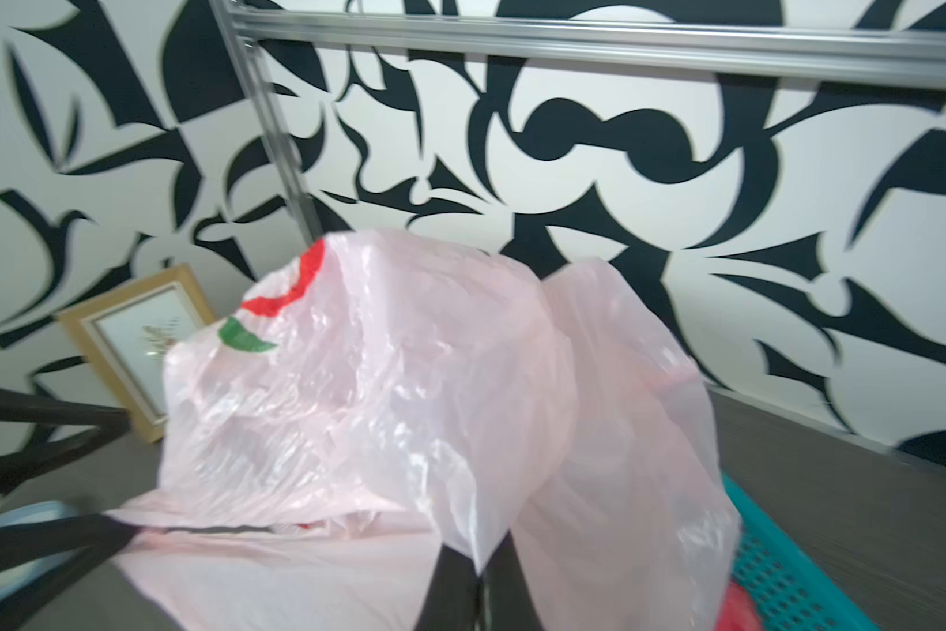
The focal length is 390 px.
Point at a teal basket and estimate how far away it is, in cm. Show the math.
Location: (796, 596)
Edges: (753, 600), (802, 552)
Size in the image = √((802 − 753)² + (600 − 552)²) = 69 px
Real size ≈ 6.0 cm
Distance from the camera = focal length × real size ÷ size in the image = 390 × 6.0 ÷ 69 = 33.9 cm
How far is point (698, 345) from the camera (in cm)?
57.2
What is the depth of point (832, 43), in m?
0.313
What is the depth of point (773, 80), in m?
0.366
